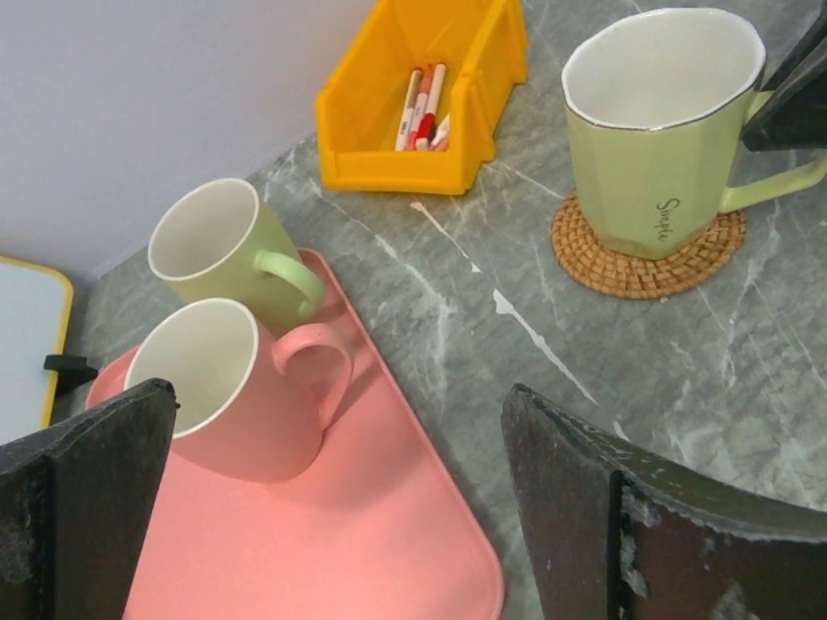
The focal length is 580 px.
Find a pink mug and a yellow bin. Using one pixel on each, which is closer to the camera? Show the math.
Pink mug: pixel (252, 419), depth: about 28.7 cm
Yellow bin: pixel (444, 34), depth: about 49.0 cm
Compare the depths: 28.7 < 49.0
Answer: pink mug
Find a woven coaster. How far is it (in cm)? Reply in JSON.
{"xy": [624, 276], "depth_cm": 33.8}
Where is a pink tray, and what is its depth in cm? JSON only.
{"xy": [342, 554], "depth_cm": 31.9}
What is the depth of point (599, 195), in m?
0.292
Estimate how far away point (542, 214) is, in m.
0.393
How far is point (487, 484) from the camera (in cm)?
30.9
